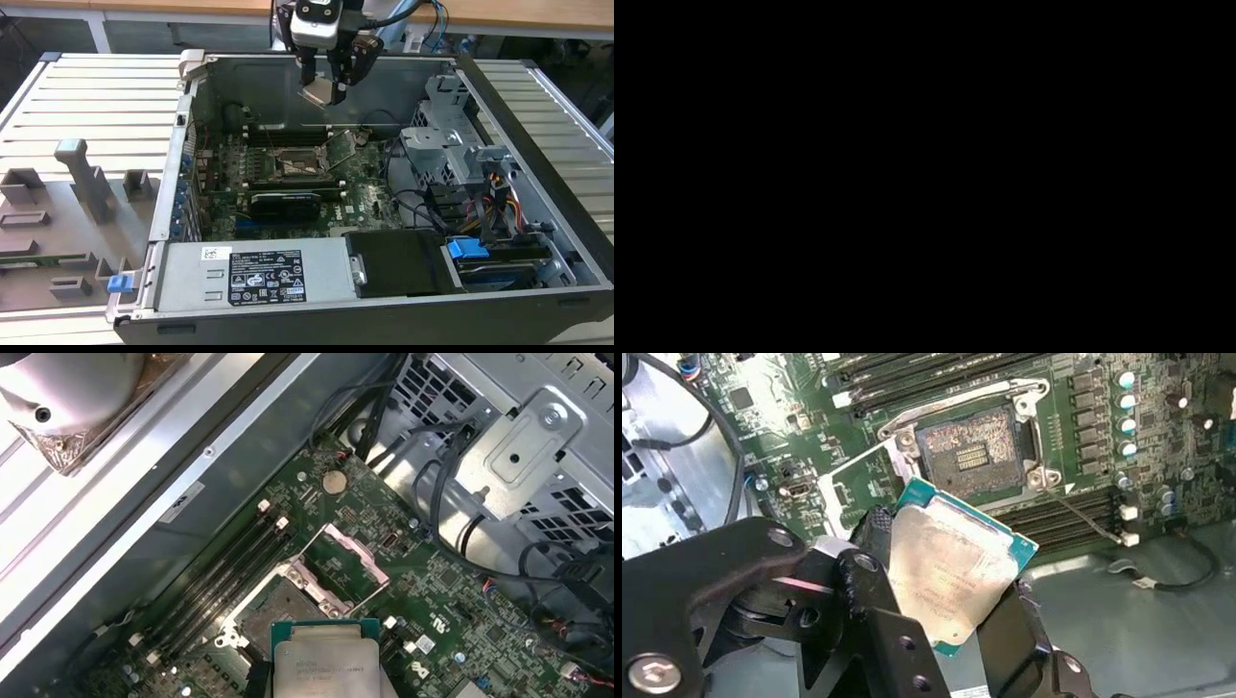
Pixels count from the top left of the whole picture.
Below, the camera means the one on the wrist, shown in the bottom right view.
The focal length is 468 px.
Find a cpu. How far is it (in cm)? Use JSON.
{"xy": [951, 568], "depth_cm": 14.4}
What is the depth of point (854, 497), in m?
0.306
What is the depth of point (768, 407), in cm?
27.4
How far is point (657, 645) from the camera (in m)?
0.064
